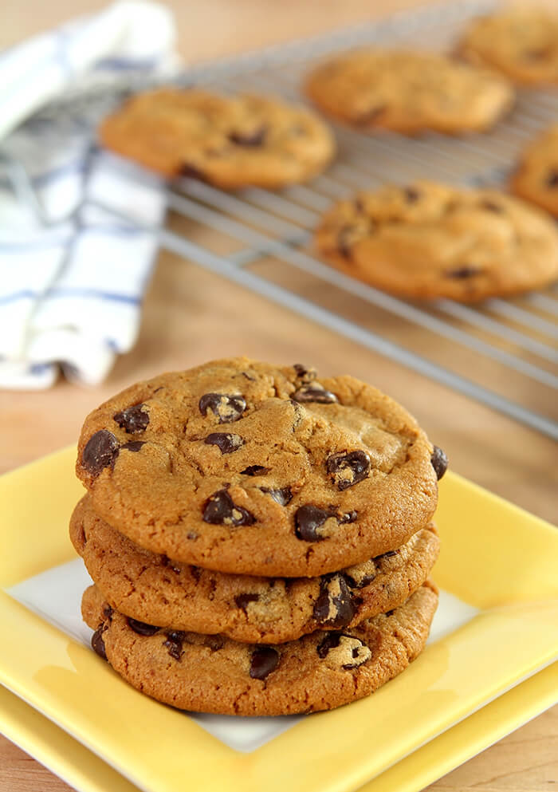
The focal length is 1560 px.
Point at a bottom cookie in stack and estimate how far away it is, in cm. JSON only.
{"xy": [261, 664], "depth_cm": 34.9}
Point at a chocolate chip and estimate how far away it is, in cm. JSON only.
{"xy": [334, 602], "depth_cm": 34.6}
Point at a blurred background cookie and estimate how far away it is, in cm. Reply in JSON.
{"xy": [407, 92], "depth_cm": 72.0}
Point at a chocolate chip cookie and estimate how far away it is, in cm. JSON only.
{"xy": [245, 595], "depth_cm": 34.5}
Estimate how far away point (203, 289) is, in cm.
60.0
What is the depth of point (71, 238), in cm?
60.3
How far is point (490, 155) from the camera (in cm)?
73.1
